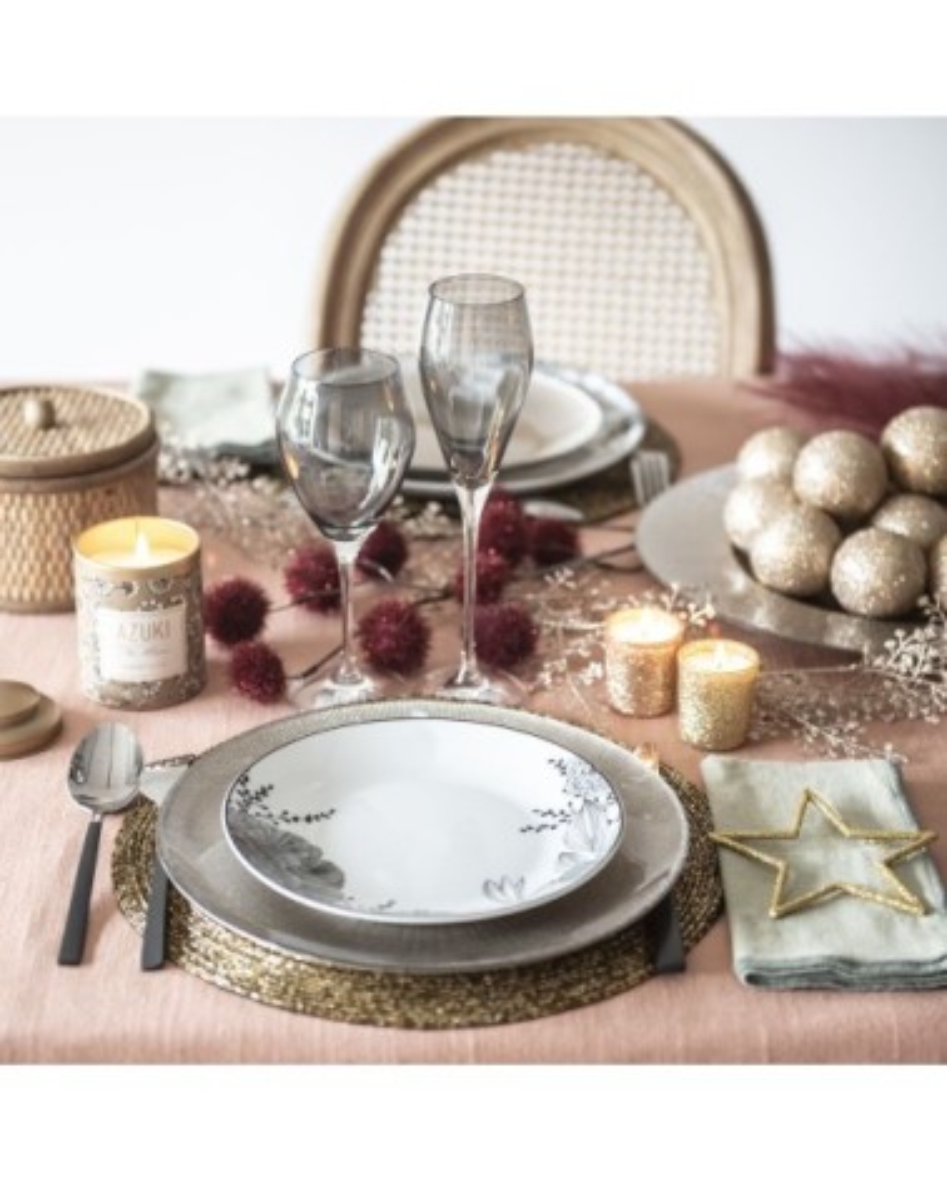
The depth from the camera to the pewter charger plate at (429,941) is 172cm.
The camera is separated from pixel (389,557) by 224cm.
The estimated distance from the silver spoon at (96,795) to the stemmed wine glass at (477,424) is 35cm.
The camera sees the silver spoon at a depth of 188cm.
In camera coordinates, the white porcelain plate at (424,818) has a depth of 184cm.
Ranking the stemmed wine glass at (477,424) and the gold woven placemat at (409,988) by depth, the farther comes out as the stemmed wine glass.
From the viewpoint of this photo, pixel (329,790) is 186cm away.
